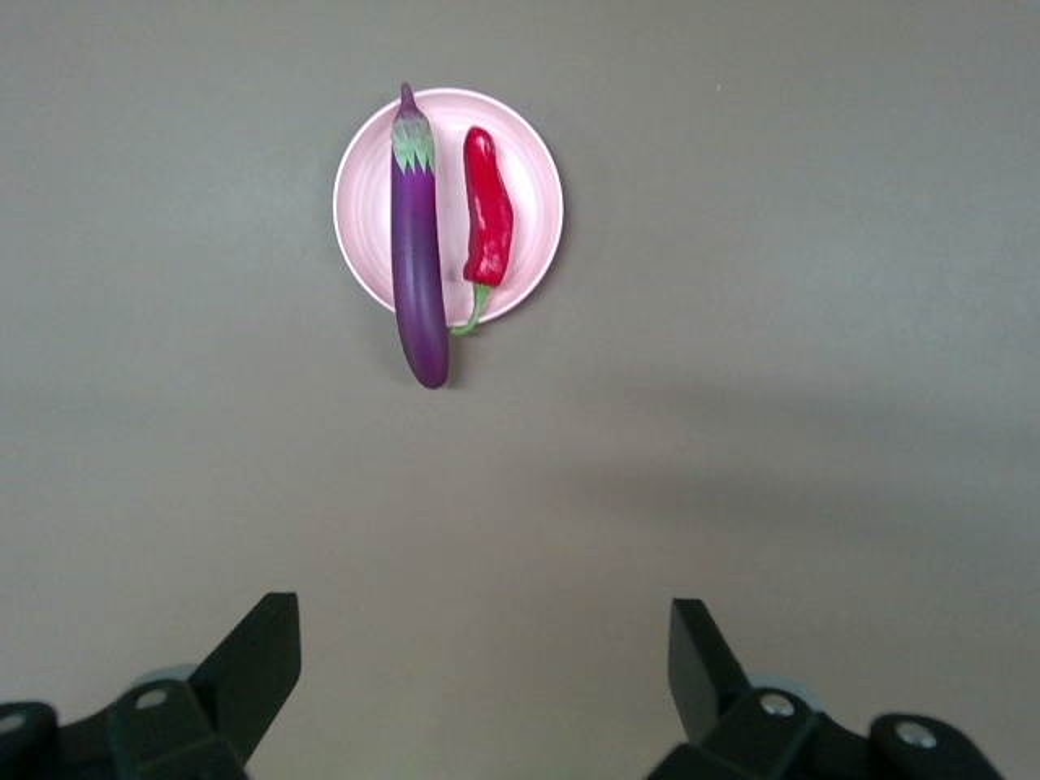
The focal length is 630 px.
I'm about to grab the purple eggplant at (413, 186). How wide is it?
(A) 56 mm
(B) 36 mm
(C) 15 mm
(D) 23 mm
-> (B) 36 mm
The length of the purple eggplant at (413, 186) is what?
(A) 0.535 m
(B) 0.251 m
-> (B) 0.251 m
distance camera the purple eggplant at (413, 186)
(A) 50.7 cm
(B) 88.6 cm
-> (A) 50.7 cm
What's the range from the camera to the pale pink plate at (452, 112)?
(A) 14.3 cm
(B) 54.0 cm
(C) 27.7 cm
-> (B) 54.0 cm
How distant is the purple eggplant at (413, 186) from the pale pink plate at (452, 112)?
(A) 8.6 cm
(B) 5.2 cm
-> (A) 8.6 cm
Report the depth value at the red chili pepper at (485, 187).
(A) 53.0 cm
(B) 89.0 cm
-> (A) 53.0 cm
